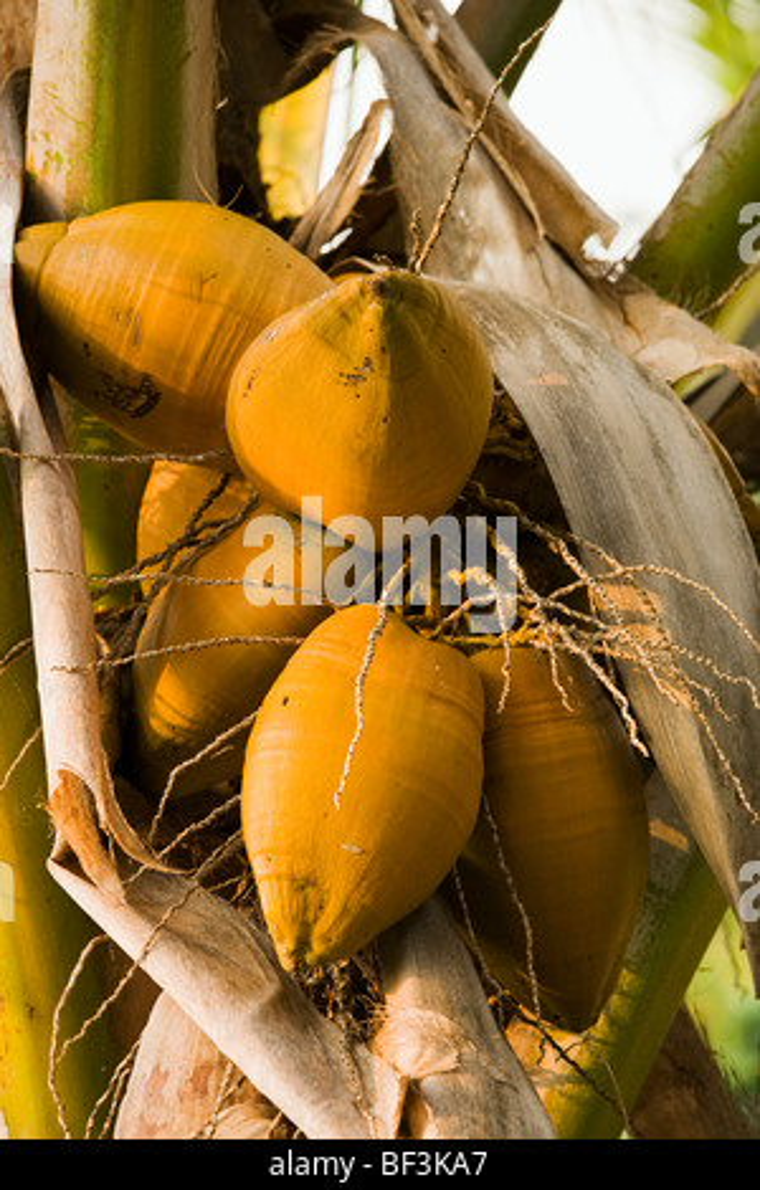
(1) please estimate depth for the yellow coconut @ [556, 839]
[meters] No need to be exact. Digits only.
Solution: 1.3
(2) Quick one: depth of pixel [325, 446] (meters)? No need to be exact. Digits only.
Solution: 1.2
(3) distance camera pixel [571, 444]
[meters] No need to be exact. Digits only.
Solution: 1.3
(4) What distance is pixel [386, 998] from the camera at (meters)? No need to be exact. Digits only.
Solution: 1.3
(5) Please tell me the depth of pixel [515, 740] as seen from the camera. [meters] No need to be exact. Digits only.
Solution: 1.3
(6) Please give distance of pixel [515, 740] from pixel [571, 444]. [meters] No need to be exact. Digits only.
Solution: 0.2
